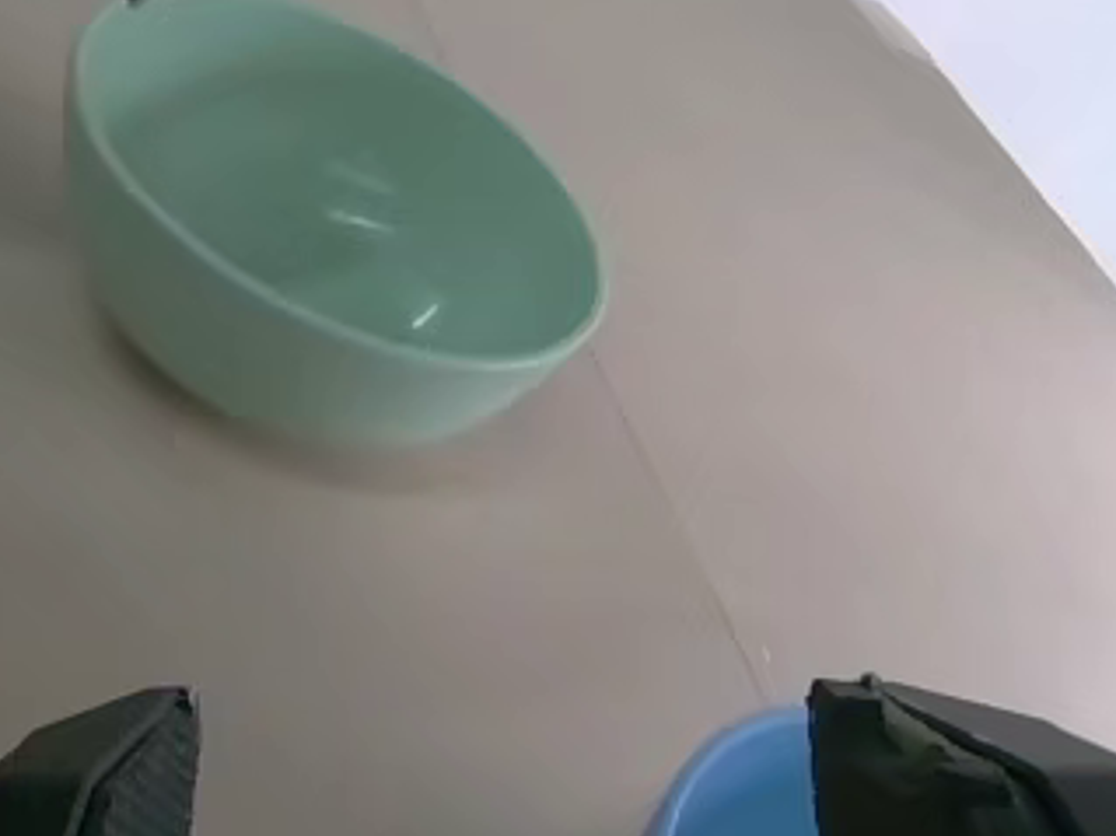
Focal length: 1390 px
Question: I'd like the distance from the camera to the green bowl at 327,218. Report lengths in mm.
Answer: 365 mm

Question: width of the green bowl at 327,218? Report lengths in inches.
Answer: 4.5 in

